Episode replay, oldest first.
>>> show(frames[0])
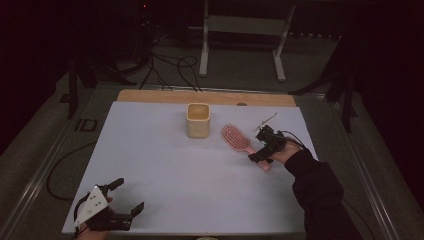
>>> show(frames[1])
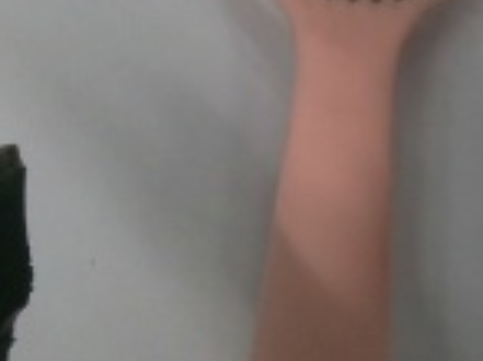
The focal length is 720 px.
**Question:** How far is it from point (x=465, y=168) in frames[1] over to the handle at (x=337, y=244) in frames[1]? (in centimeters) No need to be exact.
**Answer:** 4 cm

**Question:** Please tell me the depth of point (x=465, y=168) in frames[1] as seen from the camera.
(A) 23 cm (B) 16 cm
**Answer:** B

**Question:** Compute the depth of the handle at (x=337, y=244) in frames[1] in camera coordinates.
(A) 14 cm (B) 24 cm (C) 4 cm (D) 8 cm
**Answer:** A

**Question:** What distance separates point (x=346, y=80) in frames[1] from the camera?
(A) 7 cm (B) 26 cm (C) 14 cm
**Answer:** C

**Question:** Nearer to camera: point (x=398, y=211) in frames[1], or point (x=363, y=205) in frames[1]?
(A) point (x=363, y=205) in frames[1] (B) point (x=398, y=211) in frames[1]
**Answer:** A

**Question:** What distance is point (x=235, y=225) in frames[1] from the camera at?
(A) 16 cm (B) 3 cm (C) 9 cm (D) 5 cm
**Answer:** A

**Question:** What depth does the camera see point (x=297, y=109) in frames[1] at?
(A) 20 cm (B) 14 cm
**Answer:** B

